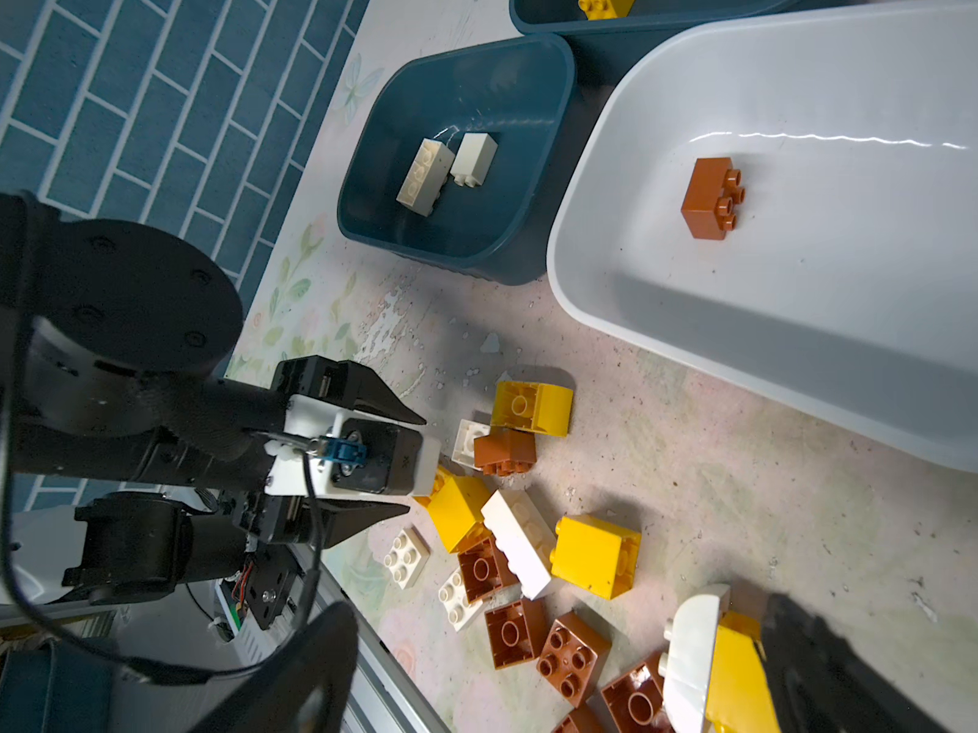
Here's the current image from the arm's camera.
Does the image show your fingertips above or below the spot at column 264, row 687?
above
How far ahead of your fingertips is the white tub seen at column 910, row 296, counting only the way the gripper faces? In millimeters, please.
135mm
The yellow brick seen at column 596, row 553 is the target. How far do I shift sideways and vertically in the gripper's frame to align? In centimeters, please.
2.7cm to the right, then 9.3cm down
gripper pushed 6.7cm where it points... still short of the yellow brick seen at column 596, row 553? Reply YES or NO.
YES
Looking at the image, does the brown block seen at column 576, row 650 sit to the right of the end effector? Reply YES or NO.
YES
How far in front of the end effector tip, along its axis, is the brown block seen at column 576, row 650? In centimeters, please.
8.3cm
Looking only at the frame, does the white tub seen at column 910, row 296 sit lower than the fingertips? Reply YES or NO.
NO
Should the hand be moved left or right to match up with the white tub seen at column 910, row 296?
right
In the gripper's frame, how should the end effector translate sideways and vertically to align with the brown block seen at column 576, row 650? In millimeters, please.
16mm to the right, then 142mm down
